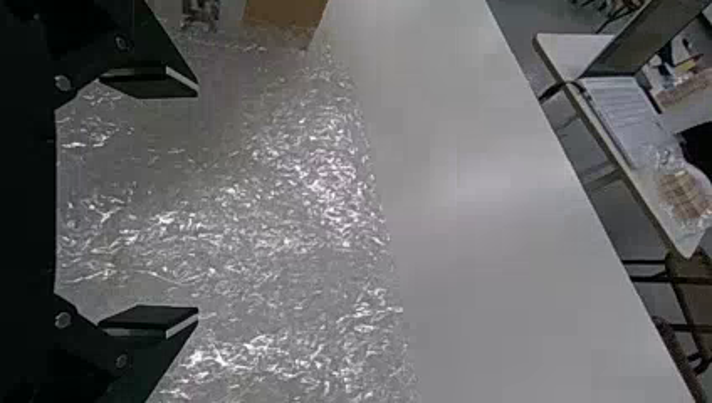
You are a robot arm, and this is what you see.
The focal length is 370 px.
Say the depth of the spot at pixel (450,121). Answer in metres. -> 0.351 m.
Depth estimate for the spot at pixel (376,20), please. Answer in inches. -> 14.2 in.
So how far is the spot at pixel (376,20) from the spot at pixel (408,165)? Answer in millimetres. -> 164 mm.
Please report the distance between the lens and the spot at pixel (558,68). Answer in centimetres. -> 84.6 cm.
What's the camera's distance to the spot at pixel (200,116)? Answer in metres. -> 0.233 m.
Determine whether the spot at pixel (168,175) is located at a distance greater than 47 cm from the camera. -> No.
